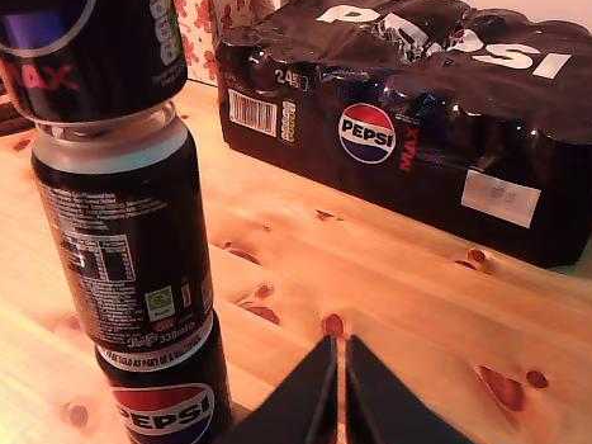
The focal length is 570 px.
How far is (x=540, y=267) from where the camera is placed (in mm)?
482

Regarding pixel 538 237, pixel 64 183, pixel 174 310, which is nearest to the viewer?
pixel 64 183

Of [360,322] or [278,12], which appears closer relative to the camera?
[360,322]

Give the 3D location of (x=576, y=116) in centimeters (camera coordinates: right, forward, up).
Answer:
(22.2, 44.5, 8.4)

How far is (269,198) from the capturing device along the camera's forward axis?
571 millimetres

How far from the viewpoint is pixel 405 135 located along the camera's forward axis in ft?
1.634

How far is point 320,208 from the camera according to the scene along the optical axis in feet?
1.824

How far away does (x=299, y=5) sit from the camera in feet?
2.132

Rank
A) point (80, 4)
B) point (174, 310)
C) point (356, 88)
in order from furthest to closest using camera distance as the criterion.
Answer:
point (356, 88)
point (174, 310)
point (80, 4)

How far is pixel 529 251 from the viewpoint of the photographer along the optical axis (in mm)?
479

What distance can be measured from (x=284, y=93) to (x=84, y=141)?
14.08 inches

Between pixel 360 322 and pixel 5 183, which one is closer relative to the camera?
pixel 360 322

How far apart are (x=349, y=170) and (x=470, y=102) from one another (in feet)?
0.447

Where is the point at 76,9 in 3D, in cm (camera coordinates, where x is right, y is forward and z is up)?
(-6.6, 18.0, 6.4)

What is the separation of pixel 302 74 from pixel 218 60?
0.100m

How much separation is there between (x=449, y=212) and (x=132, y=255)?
339 millimetres

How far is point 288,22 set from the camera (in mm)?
611

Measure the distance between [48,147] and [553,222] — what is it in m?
0.381

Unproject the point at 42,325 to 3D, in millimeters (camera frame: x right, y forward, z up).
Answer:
(-193, 452, -79)

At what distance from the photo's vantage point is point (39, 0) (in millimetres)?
175

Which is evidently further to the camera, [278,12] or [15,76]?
[278,12]

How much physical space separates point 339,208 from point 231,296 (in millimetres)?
147

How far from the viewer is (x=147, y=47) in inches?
7.87
